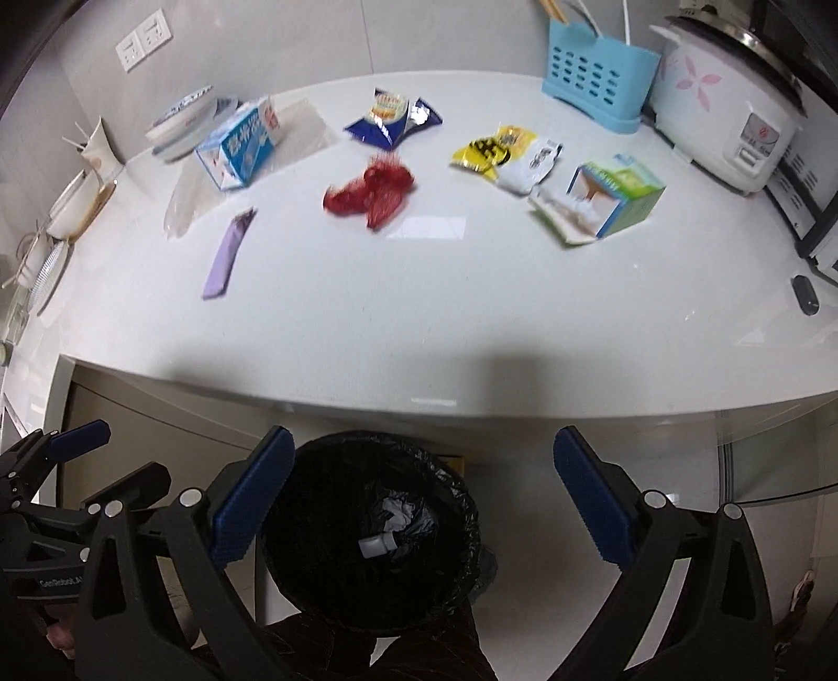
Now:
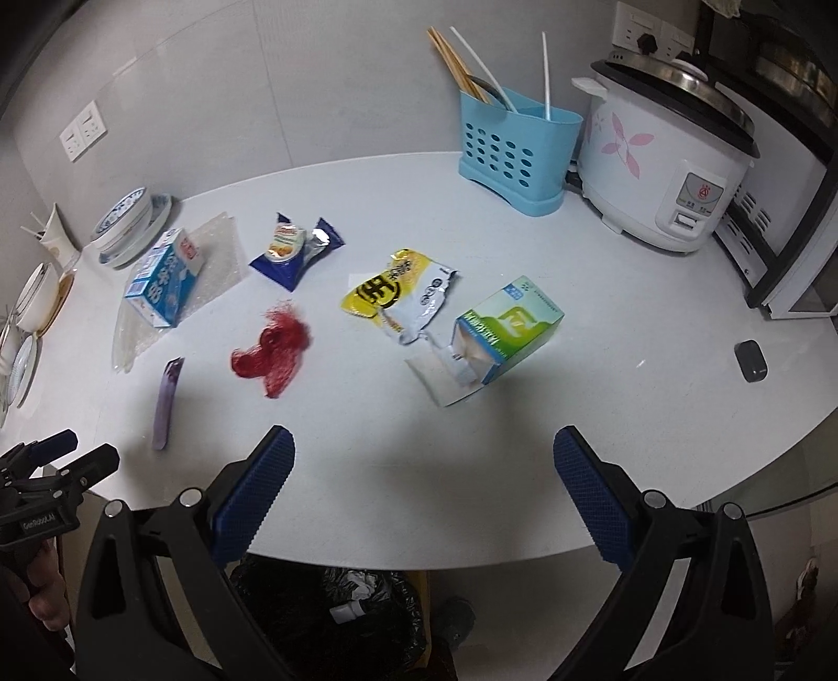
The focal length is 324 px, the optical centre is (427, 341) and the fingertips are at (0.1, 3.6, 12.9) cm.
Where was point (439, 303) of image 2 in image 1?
[549, 168]
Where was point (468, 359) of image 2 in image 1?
[592, 201]
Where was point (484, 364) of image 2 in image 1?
[608, 205]
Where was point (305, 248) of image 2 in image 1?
[407, 116]
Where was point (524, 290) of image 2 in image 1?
[631, 161]
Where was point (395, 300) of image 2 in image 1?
[506, 161]
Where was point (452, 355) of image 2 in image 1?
[575, 199]
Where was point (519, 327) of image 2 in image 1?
[633, 183]
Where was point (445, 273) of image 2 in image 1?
[553, 145]
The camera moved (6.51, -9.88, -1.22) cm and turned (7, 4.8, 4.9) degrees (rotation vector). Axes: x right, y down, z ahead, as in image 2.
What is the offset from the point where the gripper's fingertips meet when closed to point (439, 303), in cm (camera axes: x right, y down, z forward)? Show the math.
Same point in image 1: (549, 168)
Lens distortion: too large to triangulate
Depth ~ 28.4 cm
Right of the camera = (x - centre x) * depth / focal length = (439 - 427) * 28.4 / 324 = 1.1 cm
Down from the camera = (y - centre y) * depth / focal length = (303 - 341) * 28.4 / 324 = -3.3 cm
Offset = (right, down, depth) - fingertips = (1.1, -3.3, 28.4) - (0.1, 3.6, 12.9) = (1.0, -6.9, 15.5) cm
Between the fingers? no
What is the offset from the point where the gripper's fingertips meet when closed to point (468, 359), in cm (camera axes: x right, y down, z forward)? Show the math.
Same point in image 1: (592, 201)
Lens distortion: too large to triangulate
Depth ~ 23.0 cm
Right of the camera = (x - centre x) * depth / focal length = (468 - 427) * 23.0 / 324 = 2.9 cm
Down from the camera = (y - centre y) * depth / focal length = (359 - 341) * 23.0 / 324 = 1.3 cm
Offset = (right, down, depth) - fingertips = (2.9, 1.3, 23.0) - (0.1, 3.6, 12.9) = (2.8, -2.3, 10.1) cm
Between the fingers? no
